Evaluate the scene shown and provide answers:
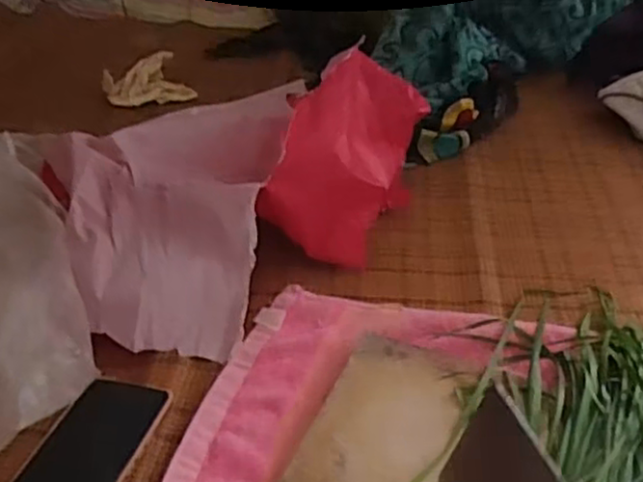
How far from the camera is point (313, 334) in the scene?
0.620 meters

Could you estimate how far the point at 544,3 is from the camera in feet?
3.355

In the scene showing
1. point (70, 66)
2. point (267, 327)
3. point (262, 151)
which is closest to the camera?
point (267, 327)

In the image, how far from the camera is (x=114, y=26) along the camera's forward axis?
122.9cm

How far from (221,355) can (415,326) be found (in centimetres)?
17.1

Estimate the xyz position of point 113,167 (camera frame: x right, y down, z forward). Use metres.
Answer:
(-0.191, -0.068, 0.666)

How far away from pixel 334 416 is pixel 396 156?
367 mm

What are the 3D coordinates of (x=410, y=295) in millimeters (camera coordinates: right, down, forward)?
(85, 52, 677)

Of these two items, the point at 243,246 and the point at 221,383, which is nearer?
the point at 221,383

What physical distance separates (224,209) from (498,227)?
29.6 cm

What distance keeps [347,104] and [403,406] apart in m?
0.327

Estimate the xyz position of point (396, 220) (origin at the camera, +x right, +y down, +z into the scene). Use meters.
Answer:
(0.082, -0.023, 0.775)

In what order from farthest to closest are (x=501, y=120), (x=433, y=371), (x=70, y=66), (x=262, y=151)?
1. (x=70, y=66)
2. (x=501, y=120)
3. (x=262, y=151)
4. (x=433, y=371)

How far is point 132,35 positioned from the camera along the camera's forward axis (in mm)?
1204

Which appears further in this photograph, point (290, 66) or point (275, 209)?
point (290, 66)

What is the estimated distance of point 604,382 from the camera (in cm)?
52.2

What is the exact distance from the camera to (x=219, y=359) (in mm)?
613

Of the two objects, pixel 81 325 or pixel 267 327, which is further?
pixel 267 327

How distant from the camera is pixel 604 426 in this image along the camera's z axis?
48.8cm

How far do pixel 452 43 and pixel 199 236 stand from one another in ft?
1.484

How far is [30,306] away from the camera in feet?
1.788

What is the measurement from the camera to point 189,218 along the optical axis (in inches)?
25.93

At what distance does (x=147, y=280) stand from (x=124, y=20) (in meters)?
0.765
